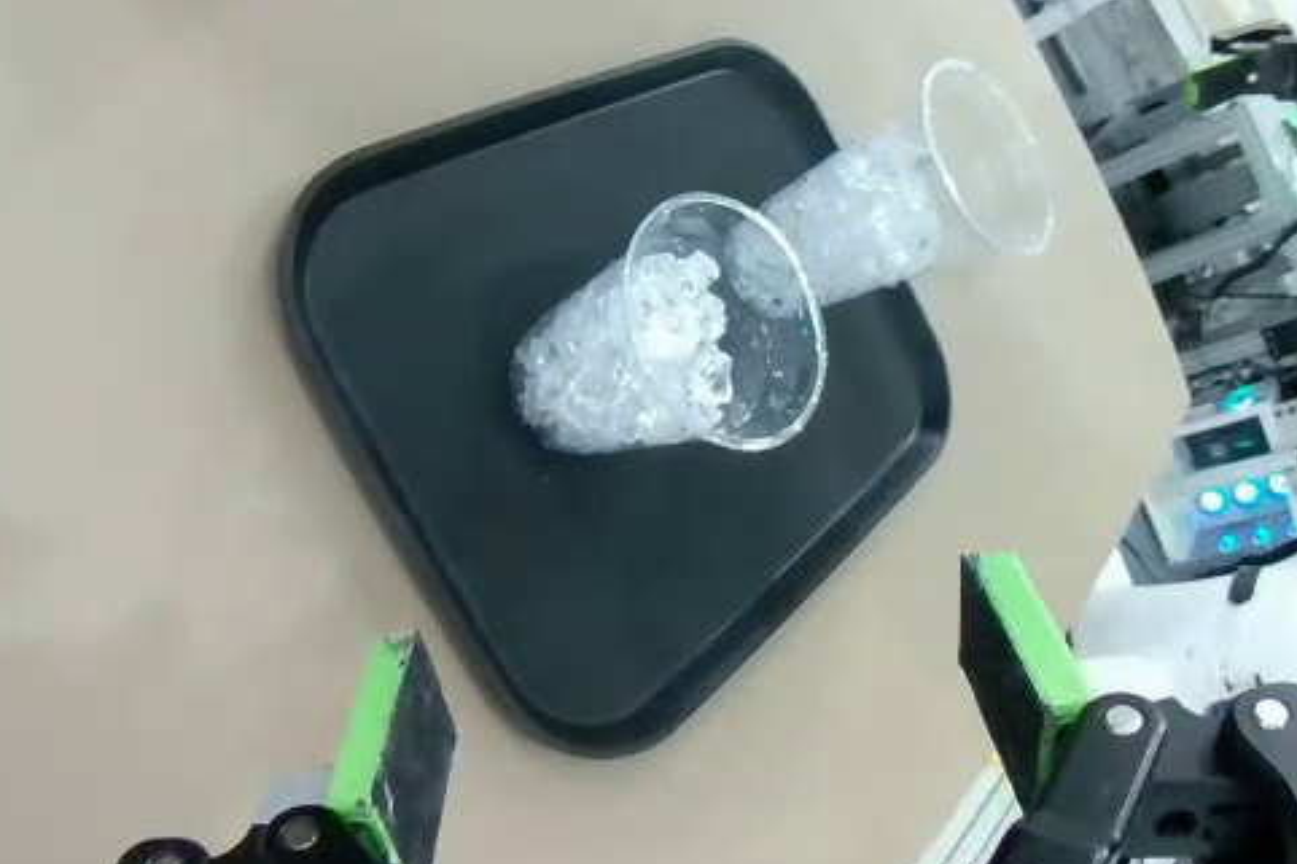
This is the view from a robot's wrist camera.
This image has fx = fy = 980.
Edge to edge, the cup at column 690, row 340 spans 11.1 centimeters.
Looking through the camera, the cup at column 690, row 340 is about 35.0 centimeters away.
